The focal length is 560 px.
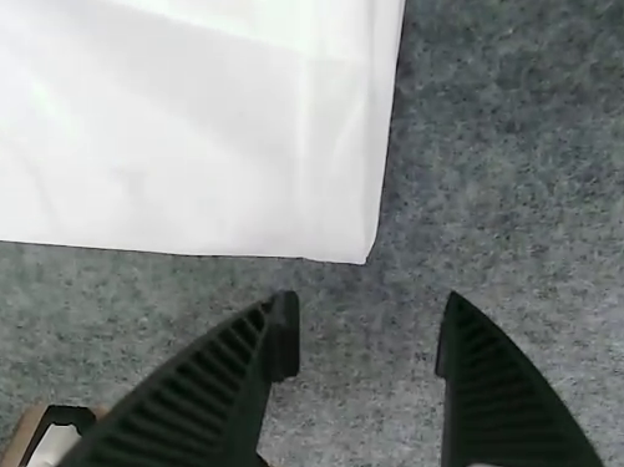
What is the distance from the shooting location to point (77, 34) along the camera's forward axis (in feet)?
0.516

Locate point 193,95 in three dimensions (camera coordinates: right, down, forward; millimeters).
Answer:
(-35, -40, 164)

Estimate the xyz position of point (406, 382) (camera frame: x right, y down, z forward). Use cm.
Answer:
(3.6, 5.6, 21.5)

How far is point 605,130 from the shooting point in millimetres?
164

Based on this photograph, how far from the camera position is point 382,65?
157 millimetres

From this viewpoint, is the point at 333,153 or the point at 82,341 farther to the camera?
the point at 82,341

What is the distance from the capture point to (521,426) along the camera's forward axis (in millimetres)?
88

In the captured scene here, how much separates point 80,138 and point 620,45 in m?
0.158

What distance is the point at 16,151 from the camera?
0.576 feet

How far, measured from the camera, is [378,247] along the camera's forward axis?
0.187m

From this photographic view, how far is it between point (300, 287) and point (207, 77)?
0.077m

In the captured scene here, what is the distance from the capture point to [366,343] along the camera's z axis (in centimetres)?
20.7

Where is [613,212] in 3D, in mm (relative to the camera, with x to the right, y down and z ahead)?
(94, -7, 177)

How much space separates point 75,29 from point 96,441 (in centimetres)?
11.8

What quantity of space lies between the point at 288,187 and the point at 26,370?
13.0 centimetres

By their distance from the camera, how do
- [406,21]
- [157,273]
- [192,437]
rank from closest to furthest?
[192,437]
[406,21]
[157,273]

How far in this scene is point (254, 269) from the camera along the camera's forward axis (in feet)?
0.636

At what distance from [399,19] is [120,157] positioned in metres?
0.093

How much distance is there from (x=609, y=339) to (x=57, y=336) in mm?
199

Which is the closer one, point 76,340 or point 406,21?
point 406,21

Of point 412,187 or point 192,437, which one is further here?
point 412,187

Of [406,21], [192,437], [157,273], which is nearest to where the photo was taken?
[192,437]

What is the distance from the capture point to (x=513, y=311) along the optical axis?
0.647ft
